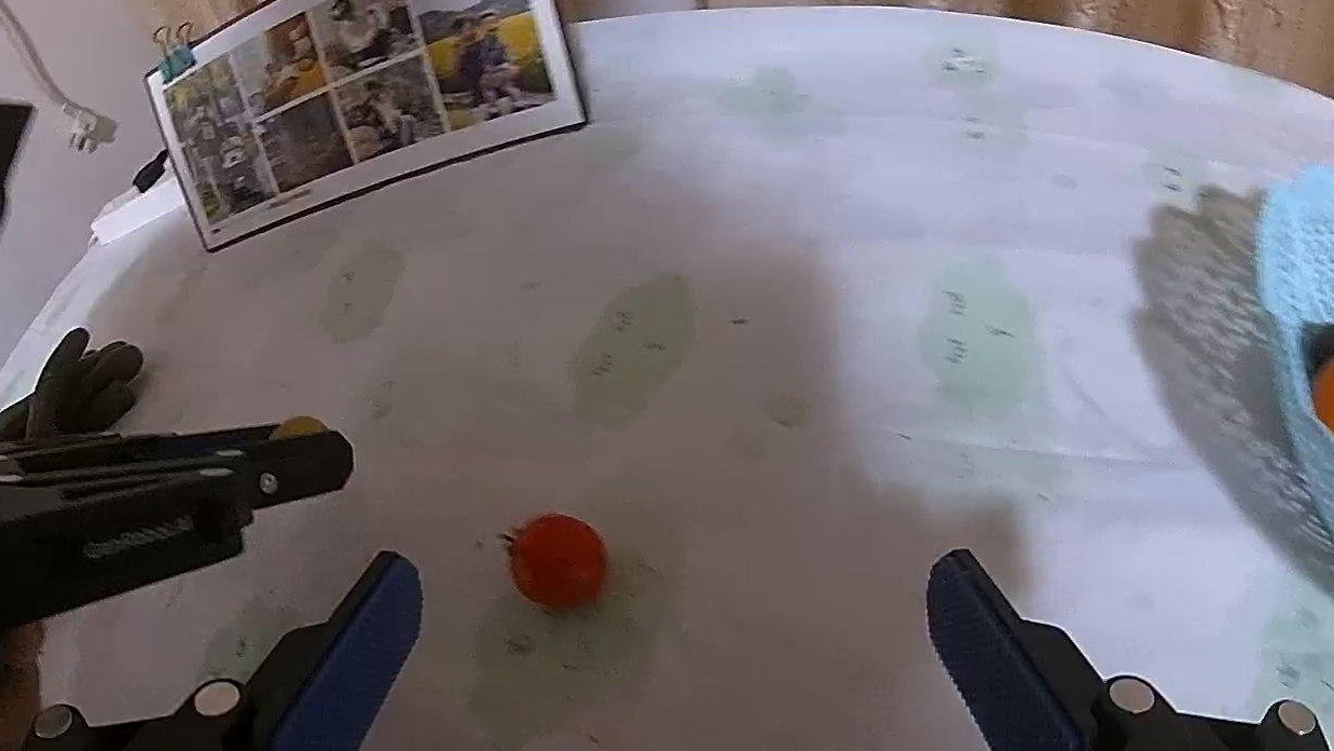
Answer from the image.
The width of the tomato at [560, 561] is 27 mm.
Along the camera's viewing axis, the tomato at [560, 561] is 168 mm out.
